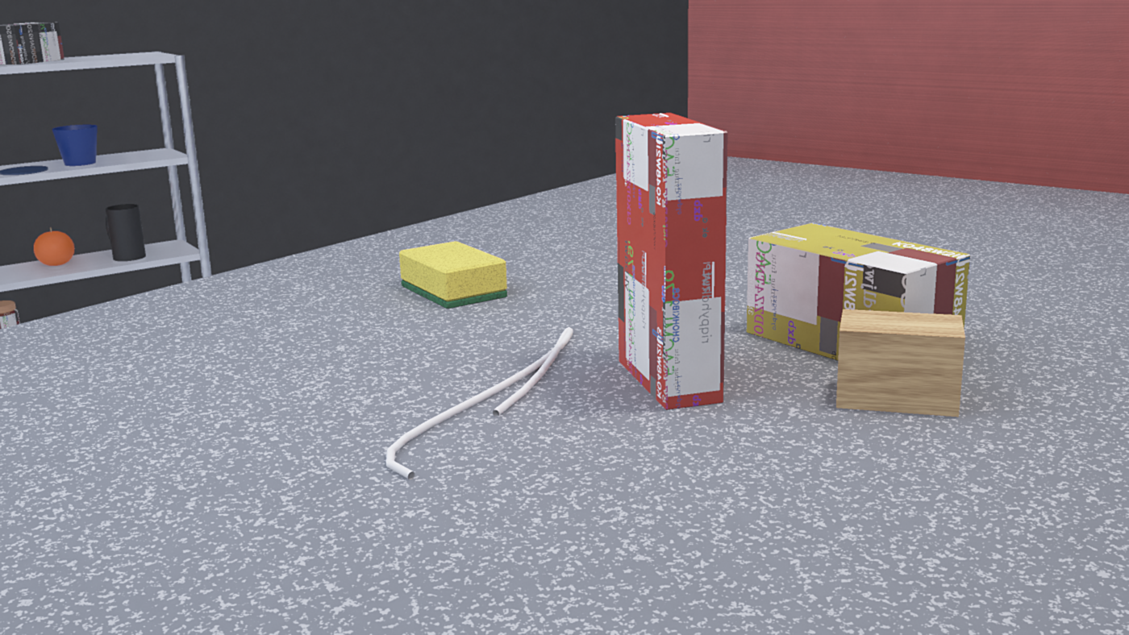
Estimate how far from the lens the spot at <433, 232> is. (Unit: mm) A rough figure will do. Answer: 1194
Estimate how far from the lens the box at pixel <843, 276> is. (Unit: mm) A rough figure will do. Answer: 758
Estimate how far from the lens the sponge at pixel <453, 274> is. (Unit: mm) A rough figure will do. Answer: 917
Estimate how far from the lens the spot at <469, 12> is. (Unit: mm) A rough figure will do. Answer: 4211
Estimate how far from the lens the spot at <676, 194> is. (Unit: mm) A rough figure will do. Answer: 662
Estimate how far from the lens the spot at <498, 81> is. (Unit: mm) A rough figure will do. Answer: 4348
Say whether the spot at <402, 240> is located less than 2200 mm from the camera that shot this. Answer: yes
